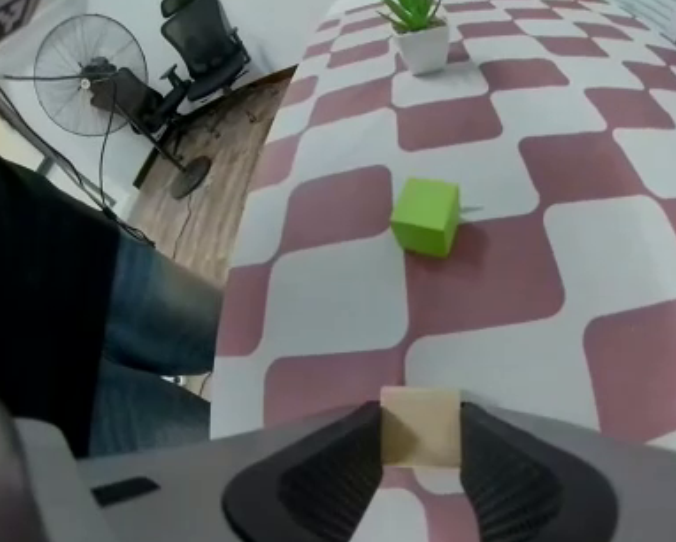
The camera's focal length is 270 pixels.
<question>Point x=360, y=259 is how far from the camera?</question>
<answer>0.168 m</answer>
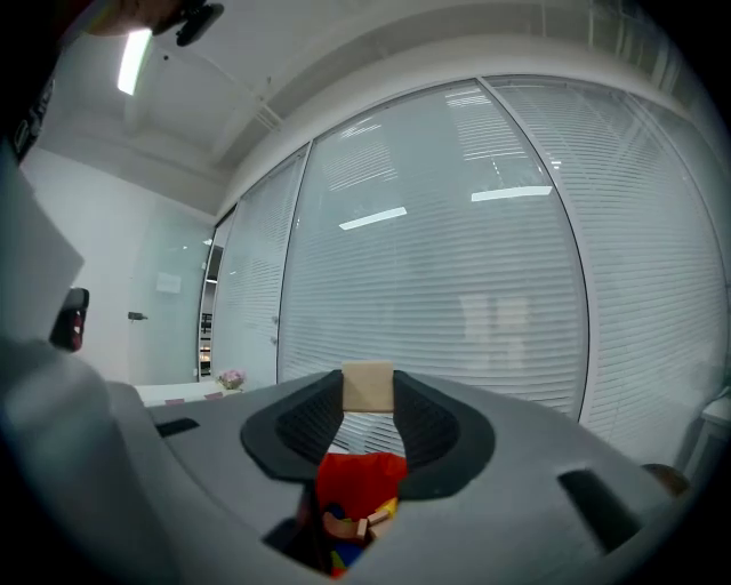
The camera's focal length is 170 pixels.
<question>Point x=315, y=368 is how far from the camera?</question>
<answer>0.607 m</answer>
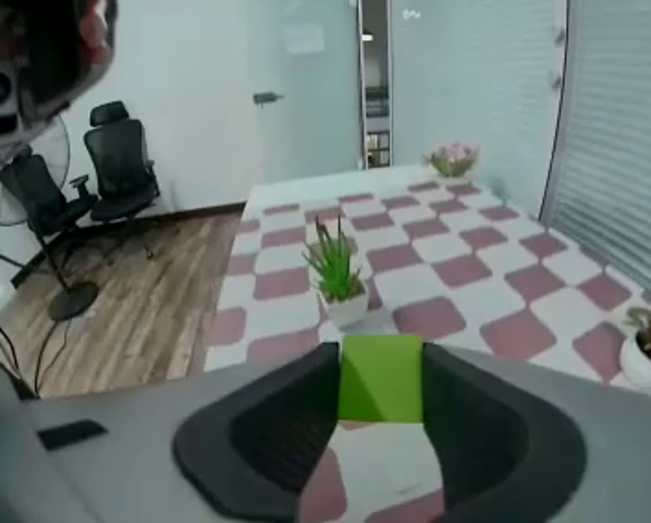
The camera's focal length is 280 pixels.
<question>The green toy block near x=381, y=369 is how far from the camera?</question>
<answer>0.105 m</answer>
